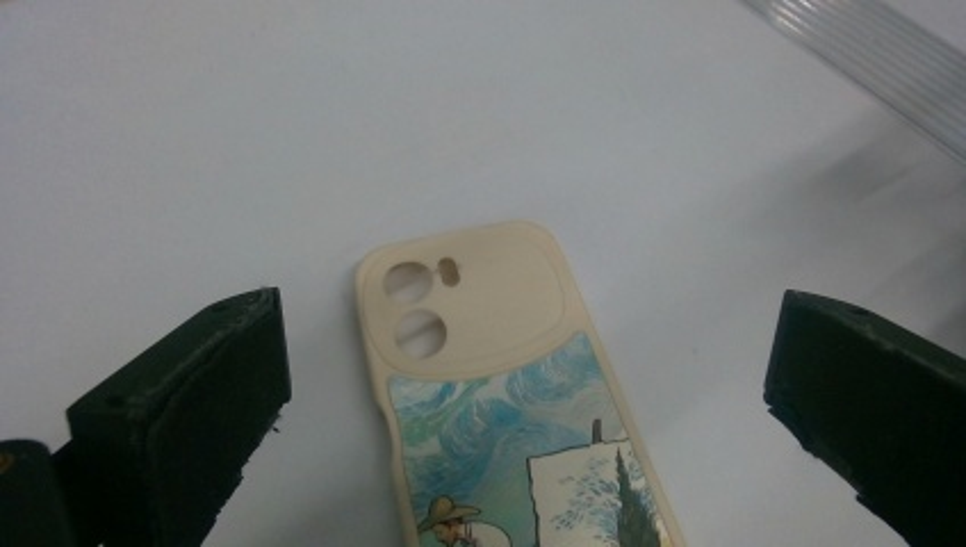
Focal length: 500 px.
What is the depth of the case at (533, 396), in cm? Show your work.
True size ≈ 8.0 cm
Edges: (388, 427), (613, 379)
Size in pixels = √((613 − 388)² + (427 − 379)²) = 230 px
Distance = focal length × true size ÷ size in pixels = 500 × 8.0 ÷ 230 = 17.4 cm
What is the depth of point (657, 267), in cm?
21.2
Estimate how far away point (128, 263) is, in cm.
19.1
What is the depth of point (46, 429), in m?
0.160
